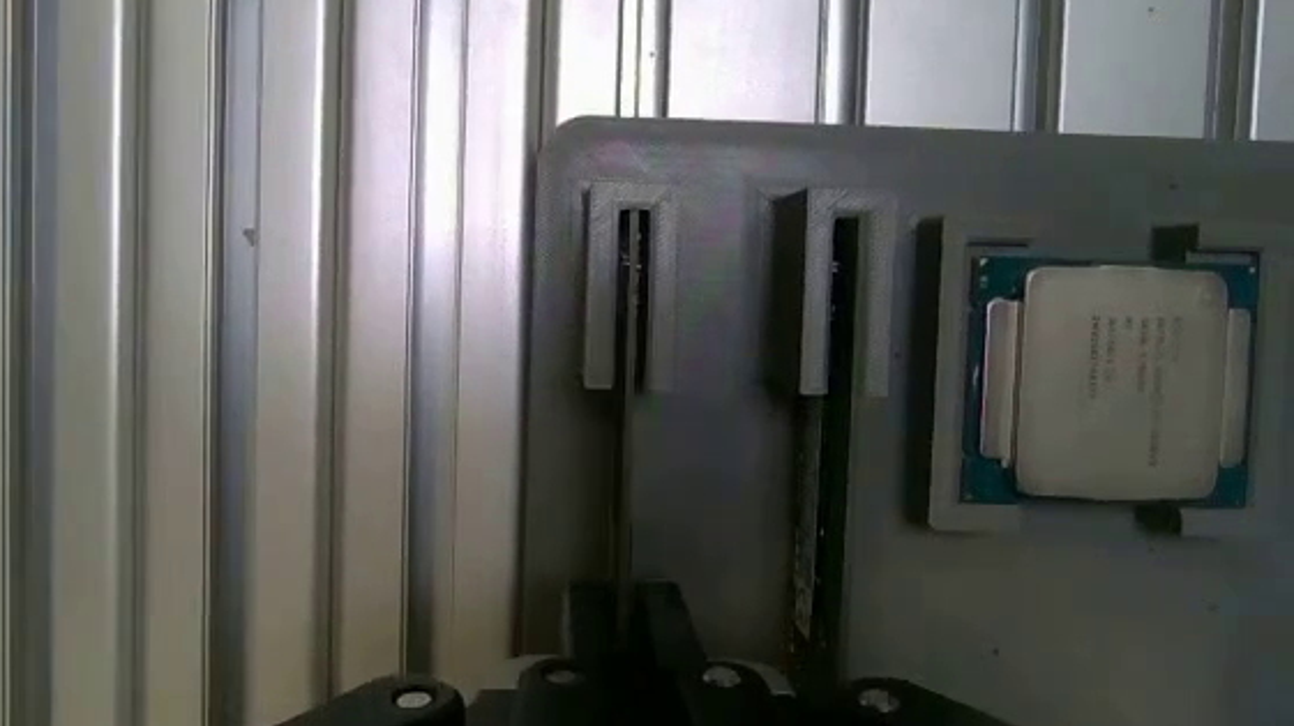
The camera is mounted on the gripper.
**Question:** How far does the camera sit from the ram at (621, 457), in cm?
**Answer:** About 17.2 cm.

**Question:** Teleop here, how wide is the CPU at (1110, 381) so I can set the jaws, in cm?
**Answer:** About 5.2 cm.

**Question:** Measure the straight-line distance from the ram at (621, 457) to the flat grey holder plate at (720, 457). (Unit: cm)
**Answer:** About 2.0 cm.

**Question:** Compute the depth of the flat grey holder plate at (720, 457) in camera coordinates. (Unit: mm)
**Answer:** About 175 mm.

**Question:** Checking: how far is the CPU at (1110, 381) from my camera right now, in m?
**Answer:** About 0.162 m.

